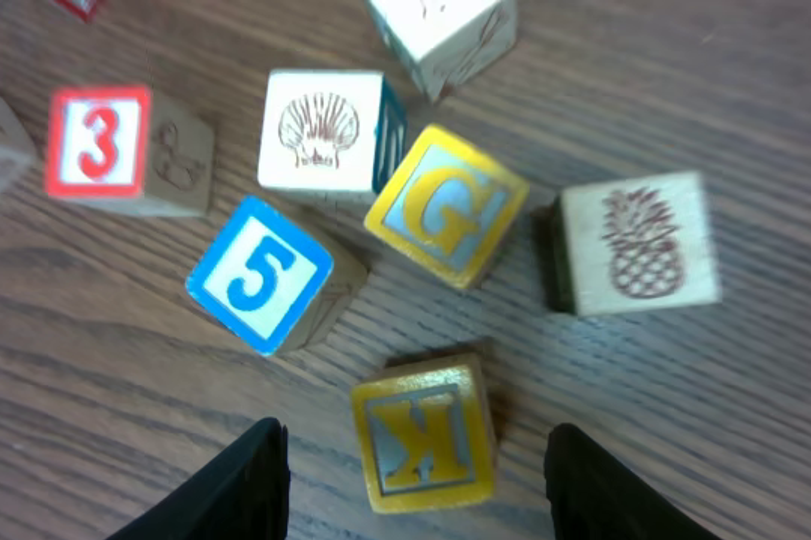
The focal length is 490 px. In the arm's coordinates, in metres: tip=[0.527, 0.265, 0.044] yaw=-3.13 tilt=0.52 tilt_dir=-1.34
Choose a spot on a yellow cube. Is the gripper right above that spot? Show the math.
Yellow cube: at (452, 197)
Spot straight below the gripper: (437, 427)
Offset right in the picture ≈ 0.004 m
Offset up in the picture ≈ 0.053 m
Picture right, in the arm's axes = (cos(yaw), sin(yaw)) = (cos(-3.13), sin(-3.13)) = (-1.000, -0.012)
Picture up, in the arm's axes = (-sin(yaw), cos(yaw)) = (0.012, -1.000)
Move = offset right * picture right + offset up * picture up = 0.004 * (-1.000, -0.012) + 0.053 * (0.012, -1.000) = (-0.003, -0.053) m
New position = tip + move = (0.527, 0.265) + (-0.003, -0.053) = (0.524, 0.212) m
Length of the move = sqrt((-0.003)^2 + (-0.053)^2) = 0.053 m
Lined up (within 0.02 m)? 0.053 >= 0.02, so no
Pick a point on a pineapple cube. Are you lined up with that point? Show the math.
Pineapple cube: at (632, 260)
Spot straight below the gripper: (437, 427)
Offset right in the picture ≈ 0.042 m
Offset up in the picture ≈ 0.038 m
Picture right, in the arm's axes = (cos(yaw), sin(yaw)) = (cos(-3.13), sin(-3.13)) = (-1.000, -0.012)
Picture up, in the arm's axes = (-sin(yaw), cos(yaw)) = (0.012, -1.000)
Move = offset right * picture right + offset up * picture up = 0.042 * (-1.000, -0.012) + 0.038 * (0.012, -1.000) = (-0.042, -0.039) m
New position = tip + move = (0.527, 0.265) + (-0.042, -0.039) = (0.485, 0.226) m
Length of the move = sqrt((-0.042)^2 + (-0.039)^2) = 0.057 m
Lined up (within 0.02 m)? 0.057 >= 0.02, so no
